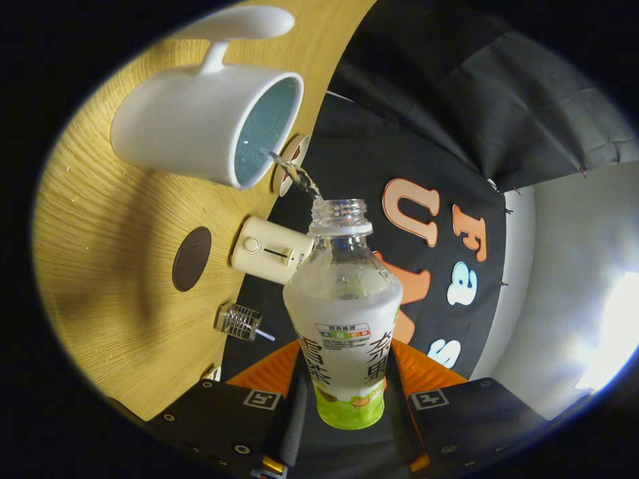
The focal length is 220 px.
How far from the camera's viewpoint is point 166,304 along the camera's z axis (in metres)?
0.199

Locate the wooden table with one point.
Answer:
(110, 267)

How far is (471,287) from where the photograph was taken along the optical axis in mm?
883

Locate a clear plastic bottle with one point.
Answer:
[343,319]

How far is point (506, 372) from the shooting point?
3.947ft

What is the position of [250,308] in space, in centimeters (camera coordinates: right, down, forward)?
(-22.2, 24.3, 63.2)

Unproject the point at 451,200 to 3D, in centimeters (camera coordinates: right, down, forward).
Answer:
(65.7, -23.6, 94.2)

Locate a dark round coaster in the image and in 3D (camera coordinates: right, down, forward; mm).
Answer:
(192,259), at (-166, 26, 247)

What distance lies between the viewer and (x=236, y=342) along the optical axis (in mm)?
602

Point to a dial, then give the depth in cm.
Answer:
(251,244), 39.9 cm

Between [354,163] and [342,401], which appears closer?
[342,401]

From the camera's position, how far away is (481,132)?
0.765 m

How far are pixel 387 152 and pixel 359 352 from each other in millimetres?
992

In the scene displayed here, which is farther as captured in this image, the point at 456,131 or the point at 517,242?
the point at 517,242

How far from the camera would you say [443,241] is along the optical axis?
0.869m

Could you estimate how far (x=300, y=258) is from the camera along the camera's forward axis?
0.427 m

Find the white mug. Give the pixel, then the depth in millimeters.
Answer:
(196, 130), 62 millimeters

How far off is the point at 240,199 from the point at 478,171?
1.375 m

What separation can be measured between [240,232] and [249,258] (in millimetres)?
72

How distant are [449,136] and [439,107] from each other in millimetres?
212

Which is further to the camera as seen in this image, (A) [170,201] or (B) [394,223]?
(B) [394,223]

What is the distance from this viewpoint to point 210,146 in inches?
2.64
